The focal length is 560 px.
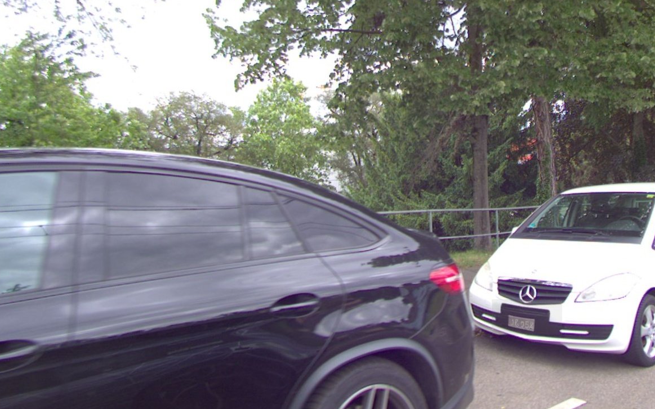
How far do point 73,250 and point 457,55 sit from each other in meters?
6.01

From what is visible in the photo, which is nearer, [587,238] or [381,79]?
[587,238]

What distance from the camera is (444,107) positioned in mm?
7749

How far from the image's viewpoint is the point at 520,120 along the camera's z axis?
27.1 meters

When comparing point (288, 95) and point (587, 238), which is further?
point (288, 95)

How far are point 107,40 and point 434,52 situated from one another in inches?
223

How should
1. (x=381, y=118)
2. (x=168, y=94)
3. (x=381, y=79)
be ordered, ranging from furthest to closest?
(x=168, y=94) > (x=381, y=118) > (x=381, y=79)

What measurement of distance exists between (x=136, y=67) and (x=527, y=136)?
882 inches

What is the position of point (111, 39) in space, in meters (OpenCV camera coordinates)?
(-3.57, -2.66, 9.47)

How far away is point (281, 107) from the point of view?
154 ft

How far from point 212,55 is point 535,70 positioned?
21.3 ft

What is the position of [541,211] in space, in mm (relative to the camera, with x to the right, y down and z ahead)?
(2479, 83, 6301)

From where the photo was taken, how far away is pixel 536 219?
20.4ft

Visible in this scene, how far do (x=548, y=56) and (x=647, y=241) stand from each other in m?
5.34

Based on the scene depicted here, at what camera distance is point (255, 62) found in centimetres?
1065

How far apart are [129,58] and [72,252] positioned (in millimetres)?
7134

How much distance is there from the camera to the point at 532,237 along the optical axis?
18.6 feet

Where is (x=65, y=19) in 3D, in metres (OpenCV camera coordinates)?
(-2.83, -1.94, 6.23)

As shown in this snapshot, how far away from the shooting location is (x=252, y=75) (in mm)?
10790

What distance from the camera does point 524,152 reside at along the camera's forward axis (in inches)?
1056

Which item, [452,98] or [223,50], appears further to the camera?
[223,50]

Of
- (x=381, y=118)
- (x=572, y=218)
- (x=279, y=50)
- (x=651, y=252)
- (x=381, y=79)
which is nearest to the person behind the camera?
(x=651, y=252)

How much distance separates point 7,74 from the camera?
16.4 m
